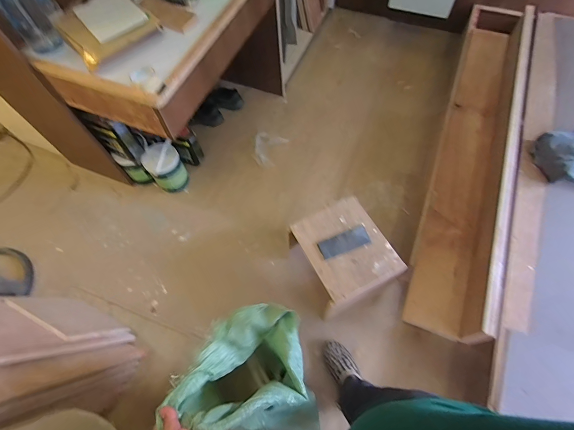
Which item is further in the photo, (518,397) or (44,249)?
(44,249)

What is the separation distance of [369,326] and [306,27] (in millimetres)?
1749

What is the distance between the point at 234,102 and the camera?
5.915 feet

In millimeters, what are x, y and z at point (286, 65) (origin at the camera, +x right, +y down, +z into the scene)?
(-3, -851, 1818)

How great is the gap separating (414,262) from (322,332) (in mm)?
470

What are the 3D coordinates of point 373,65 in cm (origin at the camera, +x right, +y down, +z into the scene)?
(49.7, -86.4, 183.6)

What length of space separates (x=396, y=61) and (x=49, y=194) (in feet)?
6.547

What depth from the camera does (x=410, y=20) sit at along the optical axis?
1756mm

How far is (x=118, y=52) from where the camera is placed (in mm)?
1051

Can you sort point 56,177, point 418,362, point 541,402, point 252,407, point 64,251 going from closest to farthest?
1. point 252,407
2. point 541,402
3. point 418,362
4. point 64,251
5. point 56,177

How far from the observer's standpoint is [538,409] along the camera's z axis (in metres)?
0.968

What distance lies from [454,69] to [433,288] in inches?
46.59

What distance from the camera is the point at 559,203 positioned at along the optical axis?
3.898 ft

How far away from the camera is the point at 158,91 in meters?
0.997

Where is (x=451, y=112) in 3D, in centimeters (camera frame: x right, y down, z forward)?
(80.2, -50.2, 154.7)

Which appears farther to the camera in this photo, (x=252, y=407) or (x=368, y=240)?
(x=368, y=240)

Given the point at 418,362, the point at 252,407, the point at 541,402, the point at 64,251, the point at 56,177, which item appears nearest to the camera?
the point at 252,407

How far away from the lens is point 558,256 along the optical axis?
3.729 ft

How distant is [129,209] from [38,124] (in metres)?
0.535

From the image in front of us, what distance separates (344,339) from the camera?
51.14 inches

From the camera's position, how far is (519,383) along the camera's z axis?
39.64 inches

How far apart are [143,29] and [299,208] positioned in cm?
93.0

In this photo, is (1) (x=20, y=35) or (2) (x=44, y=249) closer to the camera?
(1) (x=20, y=35)
